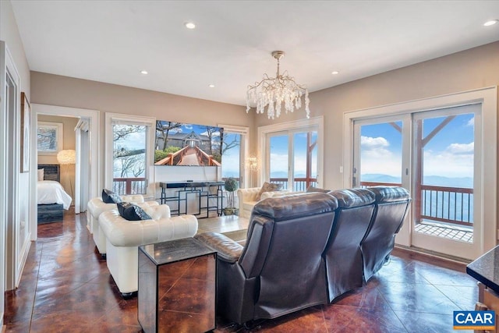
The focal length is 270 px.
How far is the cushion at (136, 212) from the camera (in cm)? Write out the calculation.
Opposite edges: (119, 215), (149, 215)
True span ≈ 28.5 cm
Span in pixels = 149 - 119 = 30 px
Distance from the camera = focal length × true span / span in pixels = 270 × 28.5 / 30 = 256.5 cm
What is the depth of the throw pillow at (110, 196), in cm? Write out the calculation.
Opposite edges: (101, 199), (122, 199)
True span ≈ 25.8 cm
Span in pixels = 122 - 101 = 21 px
Distance from the camera = focal length × true span / span in pixels = 270 × 25.8 / 21 = 331.7 cm
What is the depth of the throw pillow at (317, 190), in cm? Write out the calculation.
Opposite edges: (306, 189), (330, 190)
True span ≈ 35.6 cm
Span in pixels = √((330 - 306)² + (190 - 189)²) = 24 px
Distance from the camera = focal length × true span / span in pixels = 270 × 35.6 / 24 = 400.5 cm
